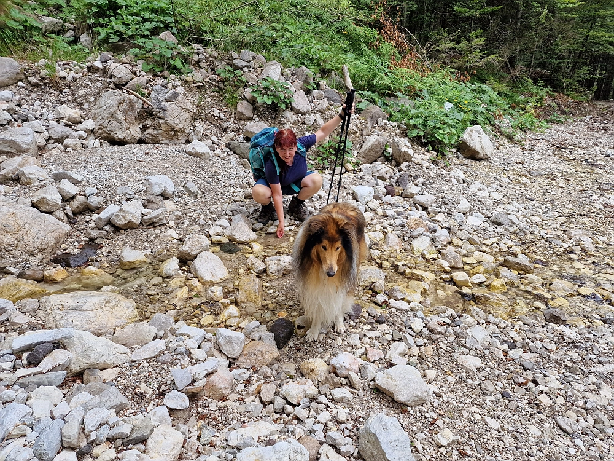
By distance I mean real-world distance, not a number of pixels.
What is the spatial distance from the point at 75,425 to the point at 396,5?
13558 millimetres

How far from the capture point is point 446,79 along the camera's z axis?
30.7 feet

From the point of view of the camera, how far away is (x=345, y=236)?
9.05 feet

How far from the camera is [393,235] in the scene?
4562mm

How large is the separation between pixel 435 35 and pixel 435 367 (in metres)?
11.8

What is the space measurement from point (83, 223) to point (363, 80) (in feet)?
20.8

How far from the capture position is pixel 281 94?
20.6 ft

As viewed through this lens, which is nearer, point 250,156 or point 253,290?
point 253,290

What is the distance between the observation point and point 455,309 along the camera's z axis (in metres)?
3.46

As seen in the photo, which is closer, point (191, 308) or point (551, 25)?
point (191, 308)

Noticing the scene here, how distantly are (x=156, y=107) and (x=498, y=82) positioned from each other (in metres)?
10.8

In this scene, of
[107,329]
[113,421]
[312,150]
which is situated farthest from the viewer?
[312,150]

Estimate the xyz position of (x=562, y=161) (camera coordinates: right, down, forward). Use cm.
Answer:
(557, -151, 758)

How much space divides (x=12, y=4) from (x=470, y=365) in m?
9.01

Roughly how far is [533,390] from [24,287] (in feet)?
14.1

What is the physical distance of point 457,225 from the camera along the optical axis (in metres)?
4.91

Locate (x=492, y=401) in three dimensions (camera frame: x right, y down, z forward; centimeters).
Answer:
(131, 120, 246)

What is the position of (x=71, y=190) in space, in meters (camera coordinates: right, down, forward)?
(-2.93, -0.49, 4.32)

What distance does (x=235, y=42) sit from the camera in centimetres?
709

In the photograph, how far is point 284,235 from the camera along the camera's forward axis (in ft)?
15.1

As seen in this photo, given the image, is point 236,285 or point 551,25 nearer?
point 236,285

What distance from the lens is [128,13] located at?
638 cm

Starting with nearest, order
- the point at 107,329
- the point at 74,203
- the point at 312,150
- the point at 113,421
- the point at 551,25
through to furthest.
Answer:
the point at 113,421
the point at 107,329
the point at 74,203
the point at 312,150
the point at 551,25
